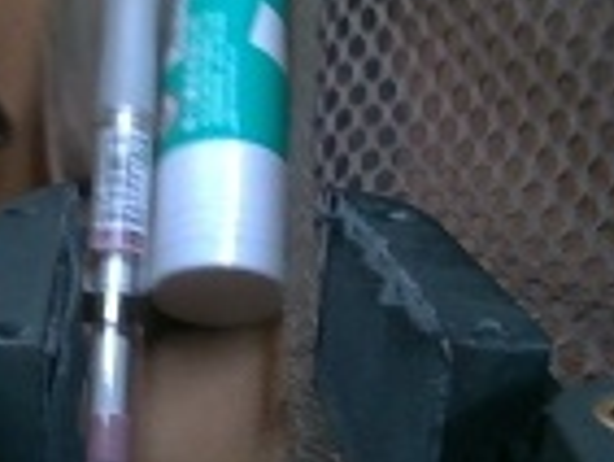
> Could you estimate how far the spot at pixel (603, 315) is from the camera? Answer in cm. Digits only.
10.6
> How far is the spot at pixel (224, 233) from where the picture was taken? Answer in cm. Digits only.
16.1
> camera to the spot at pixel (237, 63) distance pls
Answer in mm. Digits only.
178
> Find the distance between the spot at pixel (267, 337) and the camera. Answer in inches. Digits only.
6.9
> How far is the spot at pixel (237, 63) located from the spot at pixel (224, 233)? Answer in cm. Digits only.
3.6
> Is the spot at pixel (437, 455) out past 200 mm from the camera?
No.
